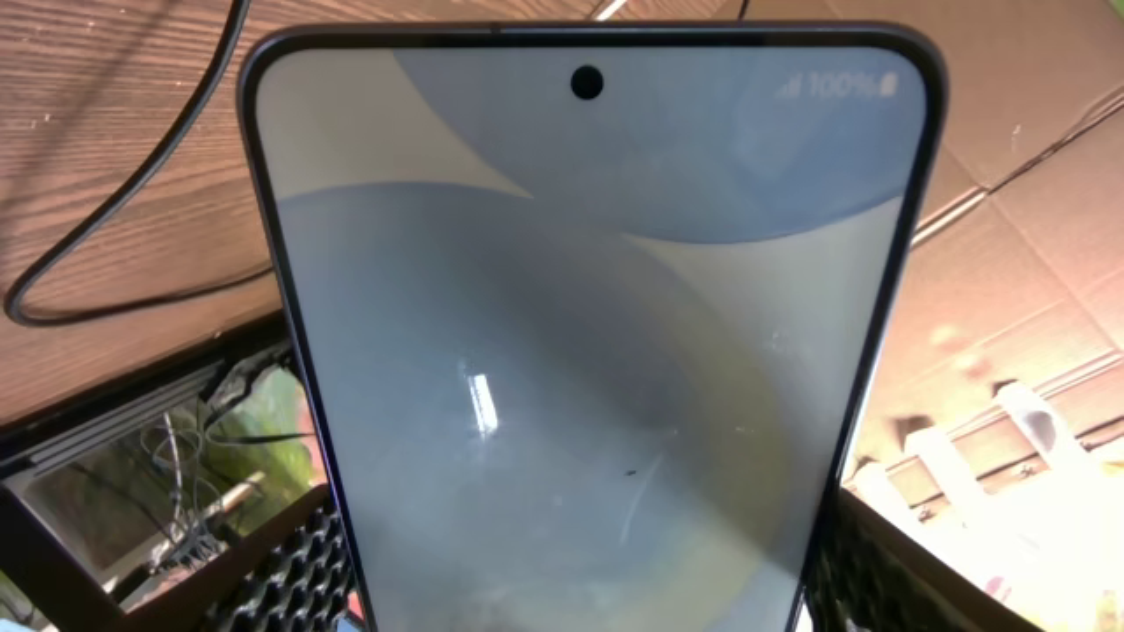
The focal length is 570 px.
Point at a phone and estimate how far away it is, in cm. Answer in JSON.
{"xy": [590, 209], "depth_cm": 6.3}
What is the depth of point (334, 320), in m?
0.070
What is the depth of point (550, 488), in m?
0.082
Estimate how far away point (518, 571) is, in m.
0.089
